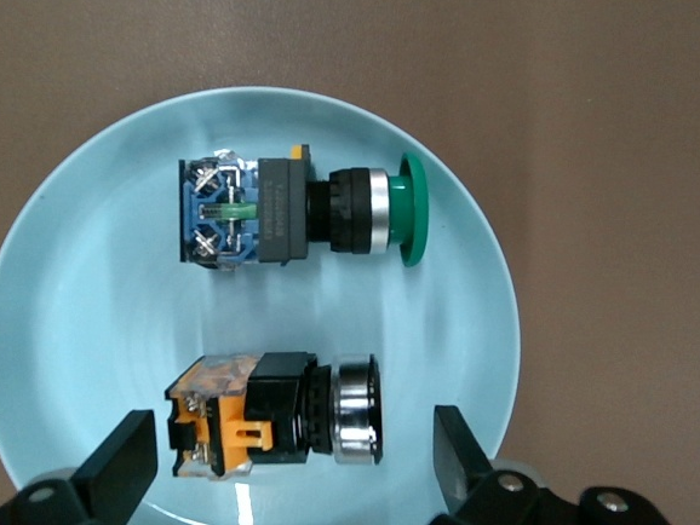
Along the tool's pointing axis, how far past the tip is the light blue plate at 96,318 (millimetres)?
11
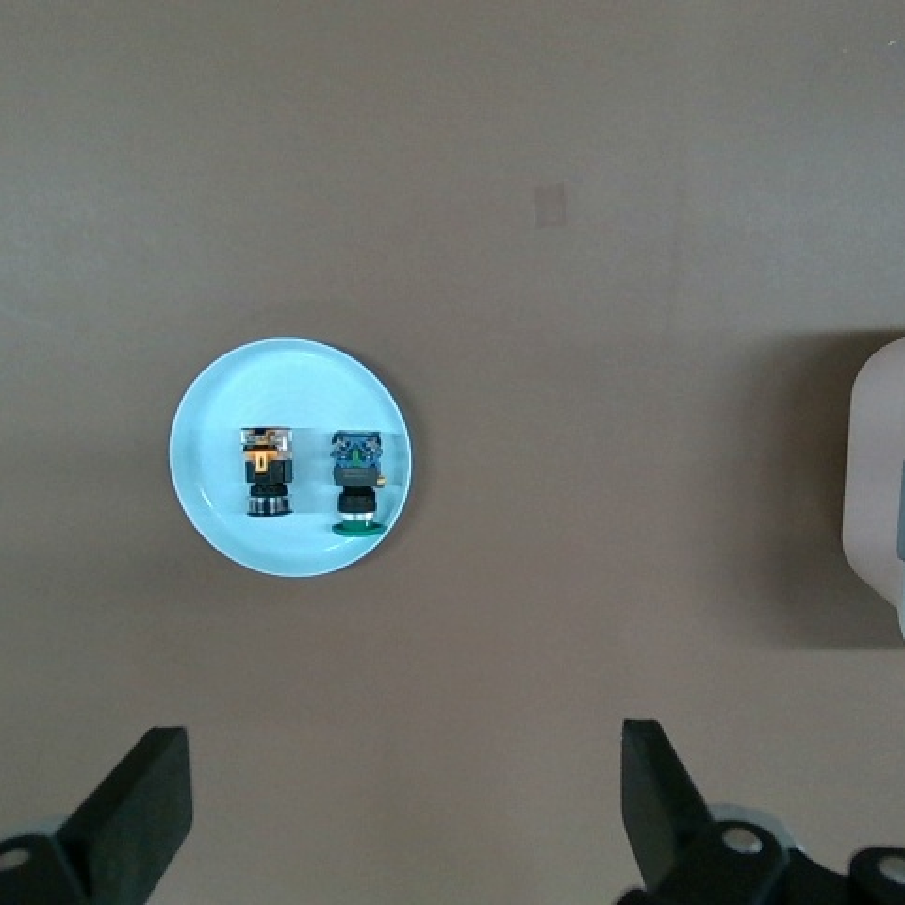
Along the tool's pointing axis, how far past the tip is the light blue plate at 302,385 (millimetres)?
402
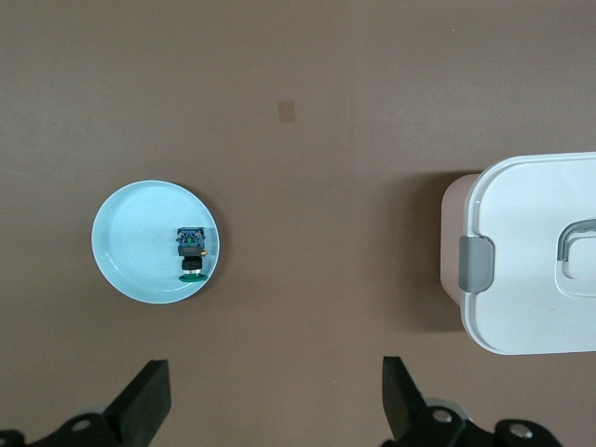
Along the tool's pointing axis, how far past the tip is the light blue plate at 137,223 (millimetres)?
373
